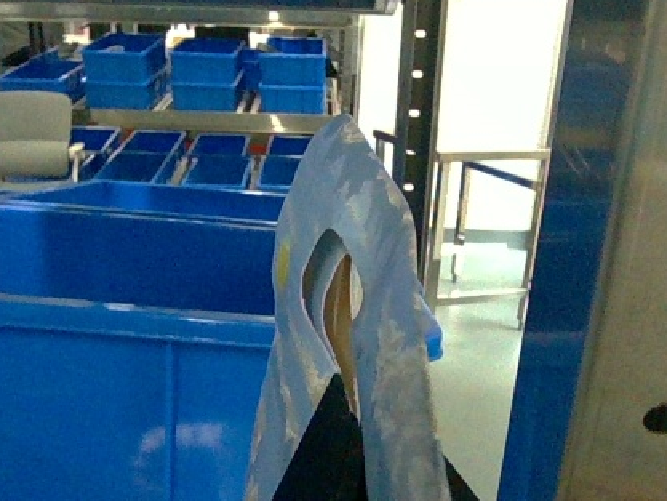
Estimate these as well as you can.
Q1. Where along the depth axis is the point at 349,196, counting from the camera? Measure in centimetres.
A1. 11 cm

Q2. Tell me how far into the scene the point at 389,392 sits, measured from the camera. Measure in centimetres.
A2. 8 cm

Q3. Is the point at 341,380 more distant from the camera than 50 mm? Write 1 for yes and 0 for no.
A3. 1

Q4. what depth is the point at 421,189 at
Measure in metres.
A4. 0.82 m

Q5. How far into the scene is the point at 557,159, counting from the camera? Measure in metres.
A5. 0.20 m

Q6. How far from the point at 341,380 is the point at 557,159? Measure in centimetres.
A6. 14 cm

